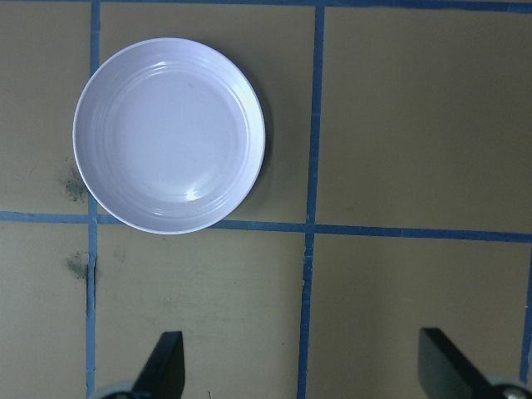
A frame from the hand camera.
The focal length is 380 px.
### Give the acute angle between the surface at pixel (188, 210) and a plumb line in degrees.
63

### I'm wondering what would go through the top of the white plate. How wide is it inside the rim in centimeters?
19

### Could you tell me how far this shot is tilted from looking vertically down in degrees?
5

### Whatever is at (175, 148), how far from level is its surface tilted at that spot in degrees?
1

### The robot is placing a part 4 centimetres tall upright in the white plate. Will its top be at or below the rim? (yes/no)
No.

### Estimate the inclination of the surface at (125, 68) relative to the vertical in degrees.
52

